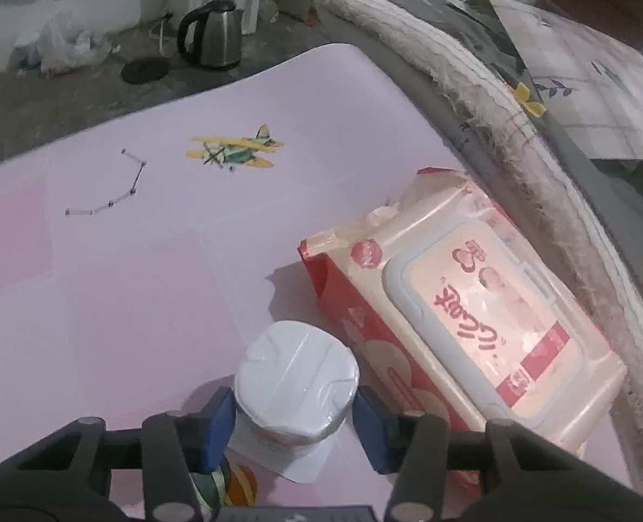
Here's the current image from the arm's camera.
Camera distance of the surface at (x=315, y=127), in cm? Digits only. 31.4
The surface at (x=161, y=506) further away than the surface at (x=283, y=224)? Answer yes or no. no
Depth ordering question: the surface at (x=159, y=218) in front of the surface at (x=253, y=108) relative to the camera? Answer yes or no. yes
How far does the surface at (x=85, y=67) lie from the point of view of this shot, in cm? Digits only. 107.9
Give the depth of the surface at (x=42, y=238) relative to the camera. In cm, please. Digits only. 22.8
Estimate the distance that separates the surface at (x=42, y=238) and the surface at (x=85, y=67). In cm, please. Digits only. 121.9
